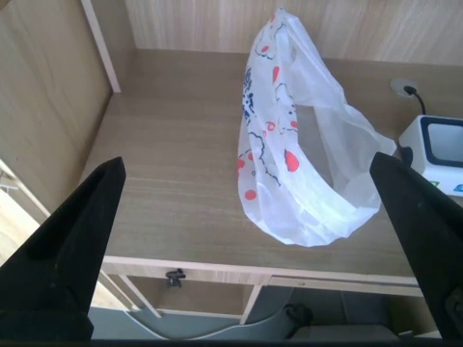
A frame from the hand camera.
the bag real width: 10.6 inches
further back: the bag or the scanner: The scanner
